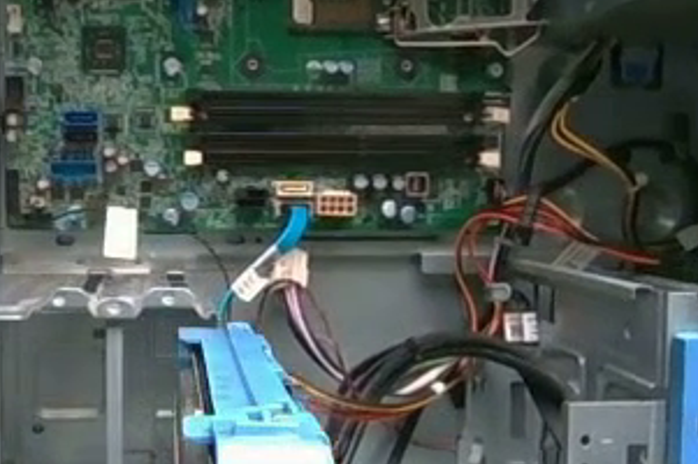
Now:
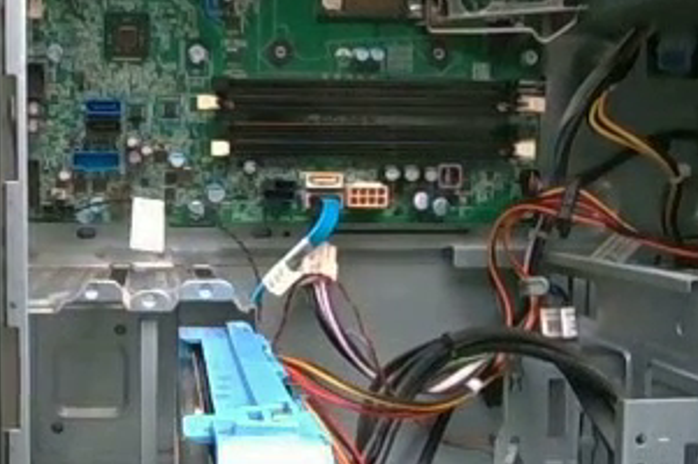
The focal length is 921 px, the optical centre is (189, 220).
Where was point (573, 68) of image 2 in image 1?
[539, 79]
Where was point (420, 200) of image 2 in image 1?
[389, 208]
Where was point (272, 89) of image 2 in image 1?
[245, 100]
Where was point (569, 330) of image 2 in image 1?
[530, 335]
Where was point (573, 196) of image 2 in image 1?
[535, 204]
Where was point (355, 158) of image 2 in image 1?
[325, 167]
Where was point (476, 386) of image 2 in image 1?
[440, 389]
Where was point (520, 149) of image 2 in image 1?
[485, 158]
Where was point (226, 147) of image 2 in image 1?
[199, 156]
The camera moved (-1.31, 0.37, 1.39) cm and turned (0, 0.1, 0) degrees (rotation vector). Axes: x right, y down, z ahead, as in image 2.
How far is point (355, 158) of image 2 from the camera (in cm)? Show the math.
In image 1: (325, 167)
Lens distortion: small
With the camera's turn undone = (325, 167) rotated by (0, -0.1, 0) degrees = (323, 167)
Disparity in x = 323 - 355 = -32 px
Pixels from centre = 323 - 189 = 134 px
Depth = (focal length * move right - pixels from centre * move ahead) / disparity = (921 * (-1.31) - 134 * 1.39) / (-32) = (-1206.51 - 186.26) / (-32) = -1392.77 / (-32) = 43.5 cm
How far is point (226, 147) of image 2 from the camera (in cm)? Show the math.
In image 1: (199, 156)
Lens distortion: small
With the camera's turn undone = (199, 156) rotated by (0, -0.1, 0) degrees = (197, 156)
Disparity in x = 197 - 226 = -29 px
Pixels from centre = 197 - 189 = 8 px
Depth = (focal length * move right - pixels from centre * move ahead) / disparity = (921 * (-1.31) - 8 * 1.39) / (-29) = (-1206.51 - 11.12) / (-29) = -1217.63 / (-29) = 42.0 cm
